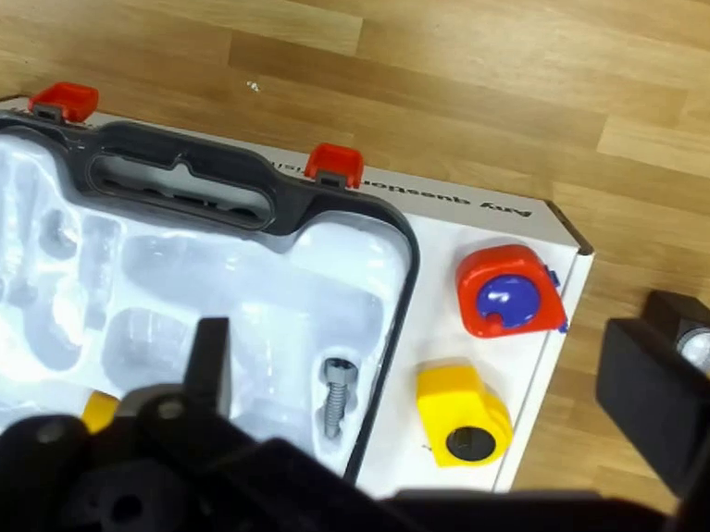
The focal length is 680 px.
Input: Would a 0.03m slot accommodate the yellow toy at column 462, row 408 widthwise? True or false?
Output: false
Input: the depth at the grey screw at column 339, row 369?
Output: 0.397m
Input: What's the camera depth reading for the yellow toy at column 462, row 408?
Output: 0.415m
